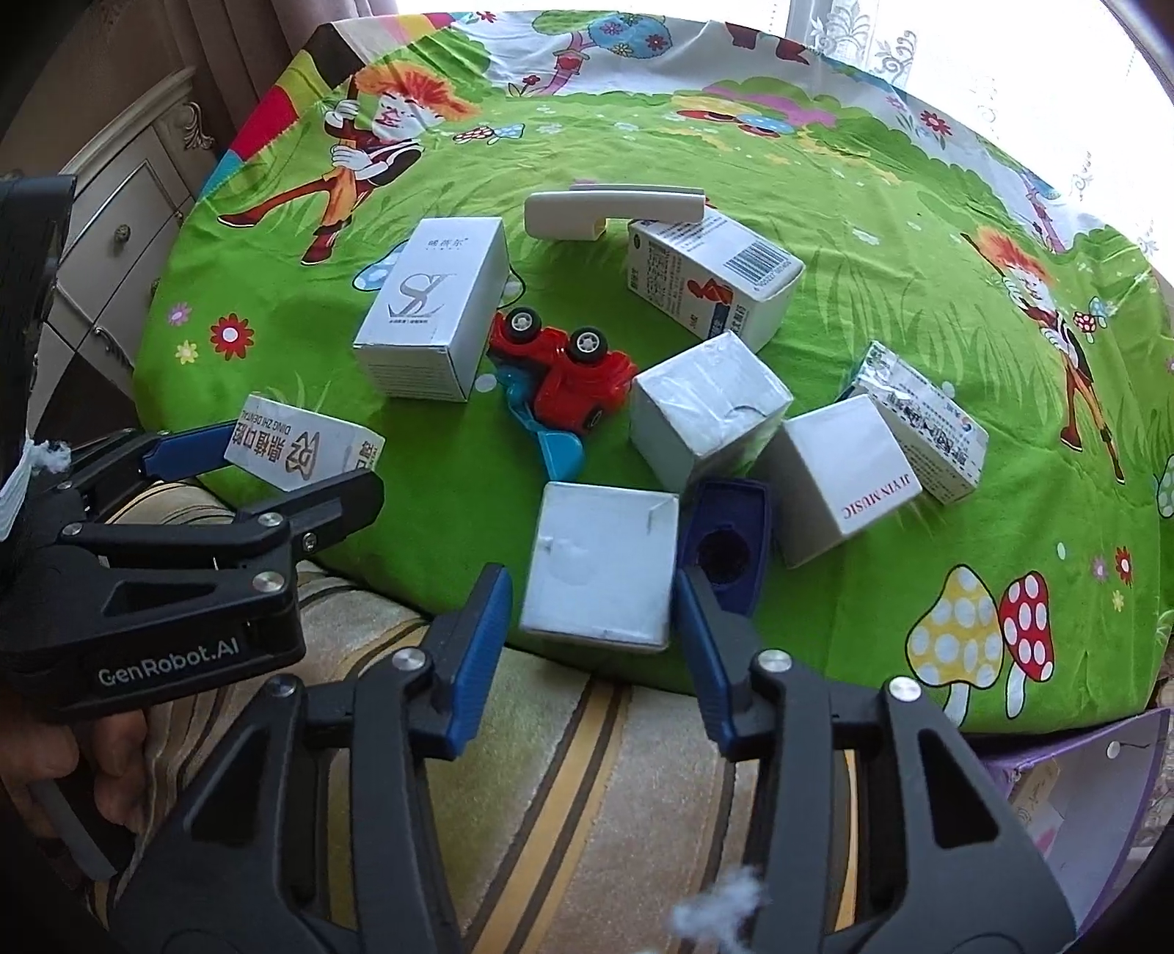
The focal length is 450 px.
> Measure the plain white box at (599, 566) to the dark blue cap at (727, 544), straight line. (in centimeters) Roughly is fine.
Close to 4 cm.
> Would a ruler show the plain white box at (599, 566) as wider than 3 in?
No
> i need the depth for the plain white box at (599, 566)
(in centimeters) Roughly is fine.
Approximately 12 cm.
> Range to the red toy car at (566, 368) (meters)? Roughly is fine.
It's 0.15 m away.
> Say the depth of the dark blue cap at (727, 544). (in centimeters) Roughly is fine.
Estimated at 13 cm.
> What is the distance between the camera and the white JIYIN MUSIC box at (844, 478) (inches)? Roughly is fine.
Depth: 5 in.
